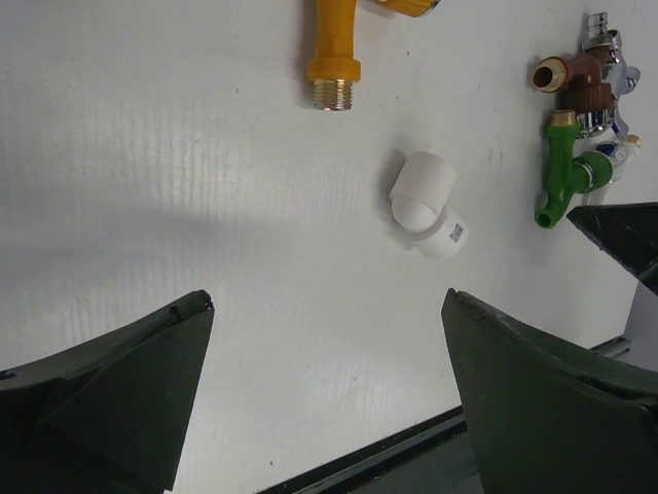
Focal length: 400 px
The distance from the gripper fingertips to the white elbow fitting seen at <437, 228> is what?
(A) 19.8 centimetres (B) 31.8 centimetres (C) 12.3 centimetres (D) 51.2 centimetres
=> C
